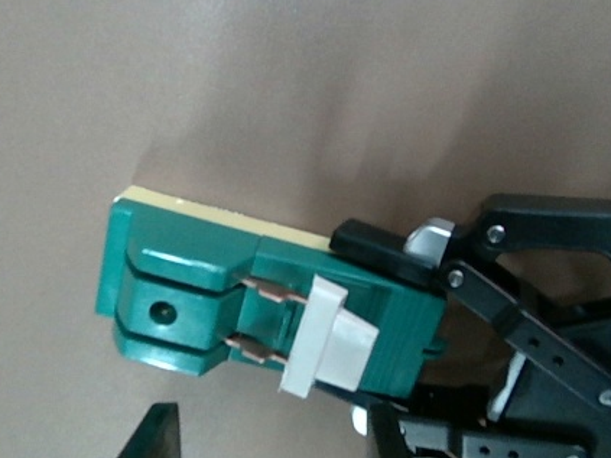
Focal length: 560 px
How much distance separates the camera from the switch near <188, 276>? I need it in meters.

0.169 m

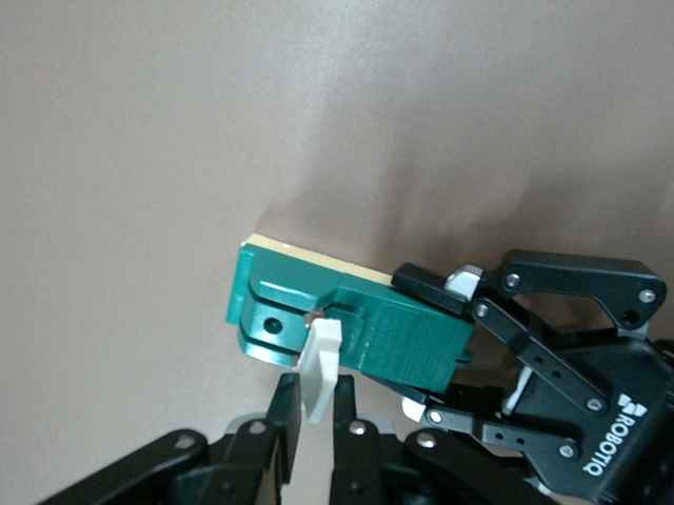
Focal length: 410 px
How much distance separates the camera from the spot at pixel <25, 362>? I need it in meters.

0.266 m

